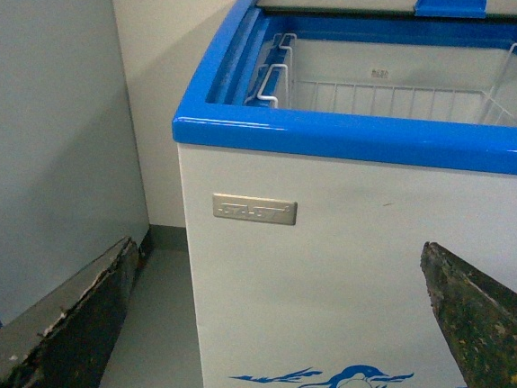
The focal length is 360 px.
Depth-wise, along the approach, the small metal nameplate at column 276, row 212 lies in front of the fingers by 17.5 centimetres.
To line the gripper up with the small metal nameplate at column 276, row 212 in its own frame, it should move 1.7 centimetres to the right and 11.1 centimetres down.
